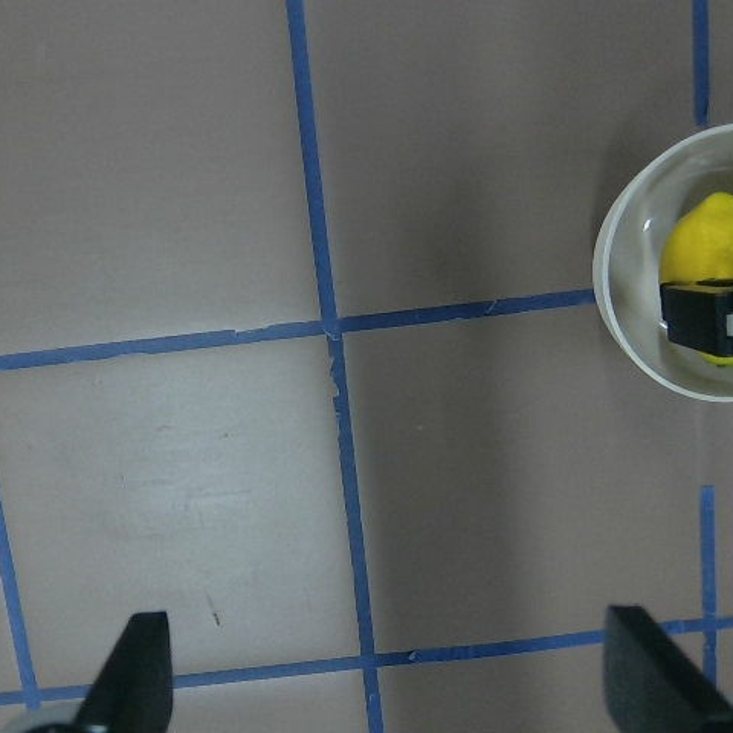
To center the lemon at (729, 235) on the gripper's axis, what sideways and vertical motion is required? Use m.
It's 0.205 m right and 0.104 m up in the gripper's frame.

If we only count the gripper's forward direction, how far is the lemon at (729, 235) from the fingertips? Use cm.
I'd say 24.2 cm.

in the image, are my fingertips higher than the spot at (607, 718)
Yes.

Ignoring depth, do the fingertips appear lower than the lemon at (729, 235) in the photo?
Yes.

